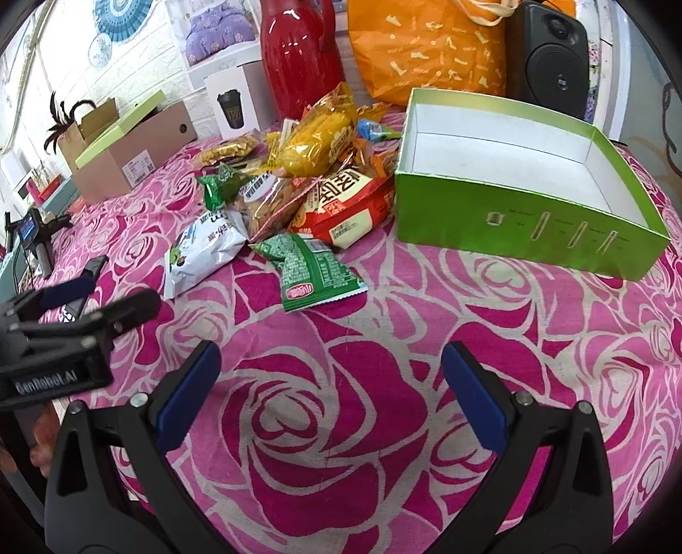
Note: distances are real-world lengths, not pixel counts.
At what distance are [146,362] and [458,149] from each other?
1.322ft

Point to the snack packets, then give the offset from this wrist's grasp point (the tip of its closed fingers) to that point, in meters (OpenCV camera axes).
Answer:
(298, 170), offset (-0.027, -0.120, 0.082)

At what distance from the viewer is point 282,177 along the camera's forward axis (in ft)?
0.694

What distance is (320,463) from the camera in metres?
0.114

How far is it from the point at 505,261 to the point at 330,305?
0.473 ft

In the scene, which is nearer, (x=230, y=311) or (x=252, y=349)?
(x=252, y=349)

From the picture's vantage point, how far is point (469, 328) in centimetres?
14.8

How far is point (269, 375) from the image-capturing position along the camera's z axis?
0.152 metres

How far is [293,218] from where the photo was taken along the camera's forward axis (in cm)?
23.1

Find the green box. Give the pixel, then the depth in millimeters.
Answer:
[511, 229], 155 millimeters

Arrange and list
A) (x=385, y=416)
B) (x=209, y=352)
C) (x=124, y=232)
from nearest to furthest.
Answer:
(x=209, y=352) < (x=385, y=416) < (x=124, y=232)

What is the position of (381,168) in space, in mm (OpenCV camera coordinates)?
(54, -104, 256)

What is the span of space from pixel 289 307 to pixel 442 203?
0.405ft

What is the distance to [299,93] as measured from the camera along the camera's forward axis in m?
0.350

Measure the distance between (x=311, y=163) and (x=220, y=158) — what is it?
17.9 centimetres

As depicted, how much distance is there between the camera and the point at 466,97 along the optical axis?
24.2 cm

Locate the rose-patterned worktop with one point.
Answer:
(342, 448)

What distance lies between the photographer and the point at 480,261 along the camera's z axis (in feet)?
0.597

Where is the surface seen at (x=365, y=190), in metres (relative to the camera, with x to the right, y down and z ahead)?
(0.027, -0.059, 0.190)

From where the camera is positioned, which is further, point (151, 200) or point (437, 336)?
point (151, 200)
